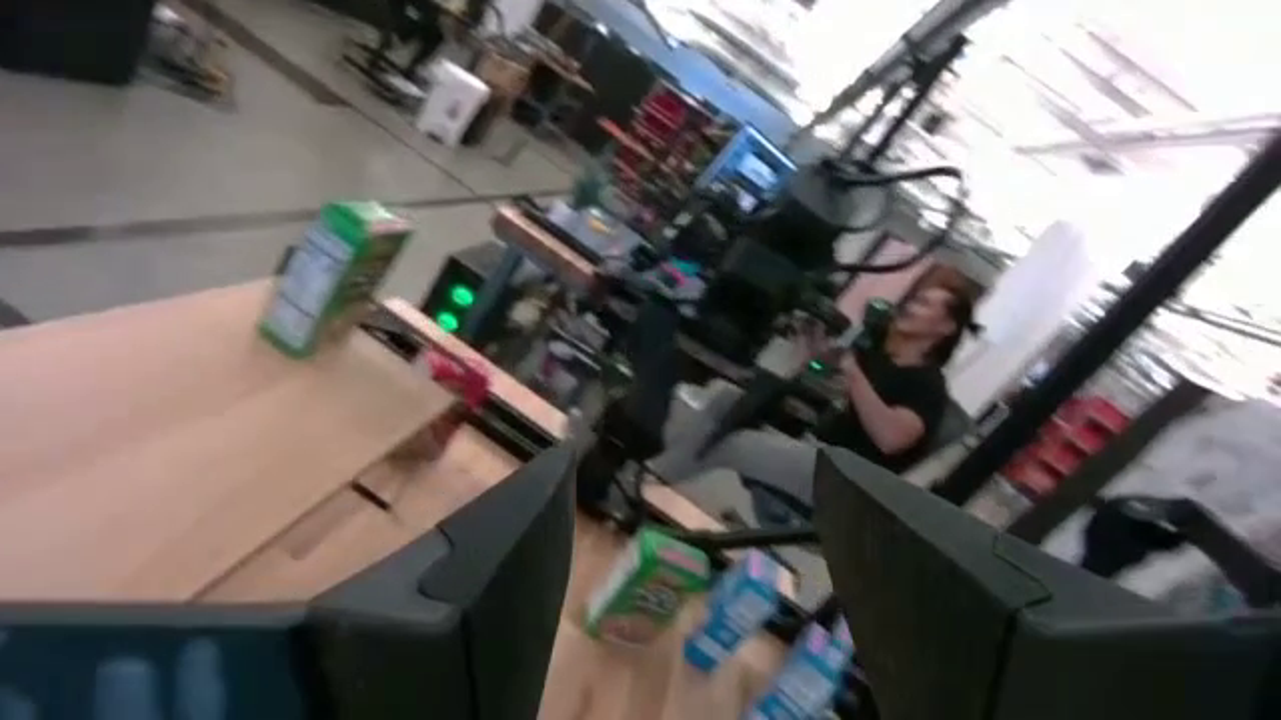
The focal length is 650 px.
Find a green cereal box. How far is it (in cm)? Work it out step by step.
Pixel: (661, 573)
Endpoints: (612, 569), (678, 615)
Size in the image = √((678 − 612)² + (615 − 569)²) = 80 px
True size ≈ 8.4 cm
Distance from the camera = focal length × true size / size in the image = 650 × 8.4 / 80 = 68.2 cm
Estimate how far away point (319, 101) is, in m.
4.339
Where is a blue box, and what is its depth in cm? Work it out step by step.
Pixel: (745, 593)
Endpoints: (685, 656), (777, 564)
Size in the image = √((777 − 685)² + (656 − 564)²) = 130 px
True size ≈ 14.5 cm
Distance from the camera = focal length × true size / size in the image = 650 × 14.5 / 130 = 72.5 cm
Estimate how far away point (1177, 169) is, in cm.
410.8
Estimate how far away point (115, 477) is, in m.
0.337
